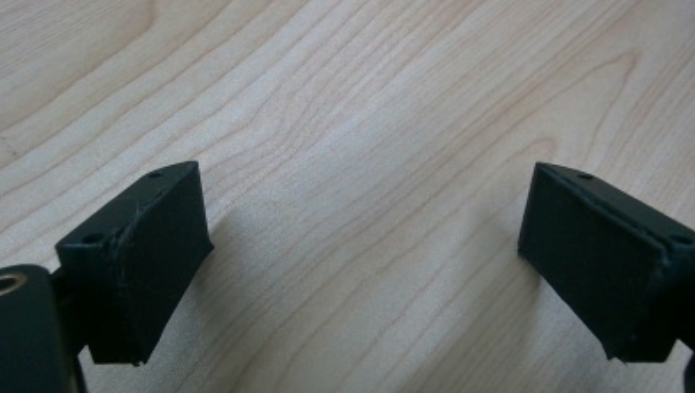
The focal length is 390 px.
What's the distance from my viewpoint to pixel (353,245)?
103 millimeters
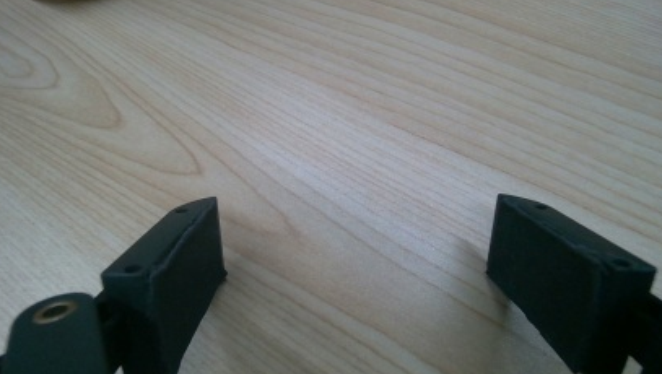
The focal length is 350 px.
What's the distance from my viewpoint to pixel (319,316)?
97 millimeters
